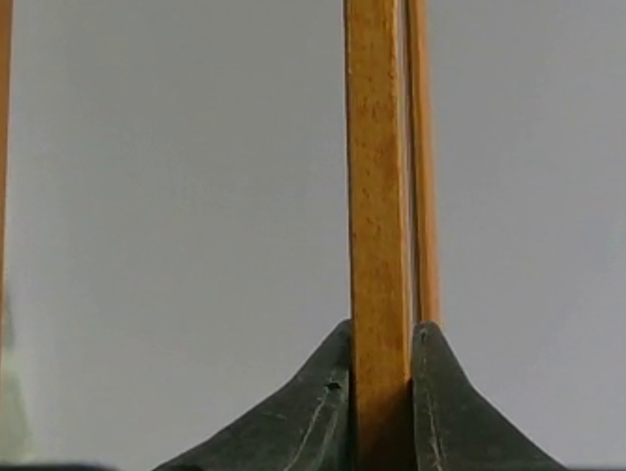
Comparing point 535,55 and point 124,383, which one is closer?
point 535,55

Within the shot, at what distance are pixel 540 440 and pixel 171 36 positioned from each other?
351 millimetres

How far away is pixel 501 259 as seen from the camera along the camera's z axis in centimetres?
45.5

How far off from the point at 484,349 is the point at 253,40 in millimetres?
243

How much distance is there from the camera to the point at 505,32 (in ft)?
1.399

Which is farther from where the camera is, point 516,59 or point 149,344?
point 149,344

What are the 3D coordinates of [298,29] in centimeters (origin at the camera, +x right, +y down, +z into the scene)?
(-0.7, -12.6, 45.5)

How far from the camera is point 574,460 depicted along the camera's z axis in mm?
469

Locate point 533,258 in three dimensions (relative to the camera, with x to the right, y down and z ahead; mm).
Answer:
(138, 14, 450)

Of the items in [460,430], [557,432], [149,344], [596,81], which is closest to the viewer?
[460,430]

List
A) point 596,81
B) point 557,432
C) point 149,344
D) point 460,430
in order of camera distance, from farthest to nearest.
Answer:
point 149,344
point 557,432
point 596,81
point 460,430

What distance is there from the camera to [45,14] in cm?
48.9

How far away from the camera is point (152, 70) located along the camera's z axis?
0.481 meters

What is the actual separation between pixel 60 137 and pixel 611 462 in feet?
1.376

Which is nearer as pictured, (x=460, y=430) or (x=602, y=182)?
(x=460, y=430)

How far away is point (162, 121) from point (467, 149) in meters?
0.195

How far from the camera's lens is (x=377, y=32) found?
0.115 m

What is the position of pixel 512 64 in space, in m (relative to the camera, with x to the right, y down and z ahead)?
(0.119, -0.102, 0.429)

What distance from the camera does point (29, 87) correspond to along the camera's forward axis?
19.83 inches

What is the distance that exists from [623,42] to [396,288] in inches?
14.41

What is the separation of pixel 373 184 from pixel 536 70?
1.145ft

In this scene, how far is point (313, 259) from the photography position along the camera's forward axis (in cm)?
48.3

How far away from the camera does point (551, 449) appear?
47.1cm
